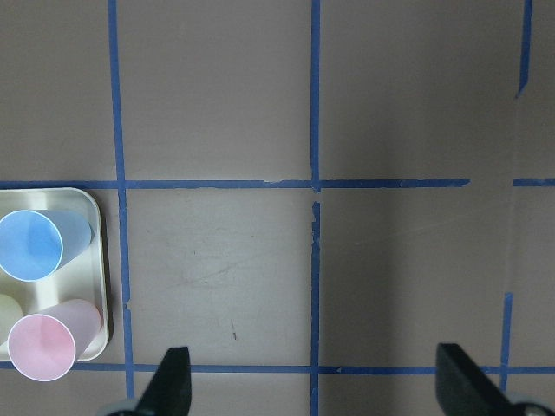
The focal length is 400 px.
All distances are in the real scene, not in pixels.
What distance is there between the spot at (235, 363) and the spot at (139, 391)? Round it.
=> About 13cm apart.
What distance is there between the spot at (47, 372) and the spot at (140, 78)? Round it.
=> About 35cm apart.
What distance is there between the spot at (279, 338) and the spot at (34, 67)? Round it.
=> About 45cm apart.
